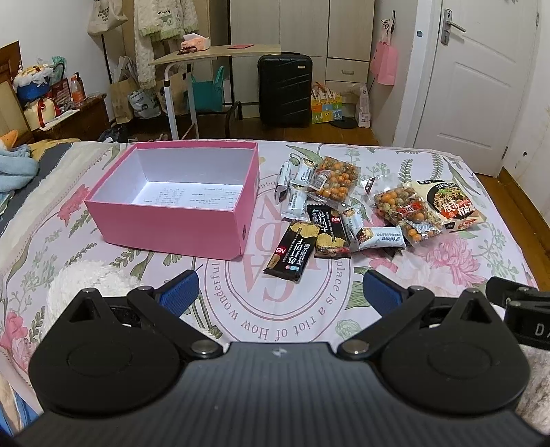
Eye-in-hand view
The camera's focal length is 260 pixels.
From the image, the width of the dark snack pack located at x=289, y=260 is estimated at 0.054 m.
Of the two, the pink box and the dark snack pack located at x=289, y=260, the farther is the pink box.
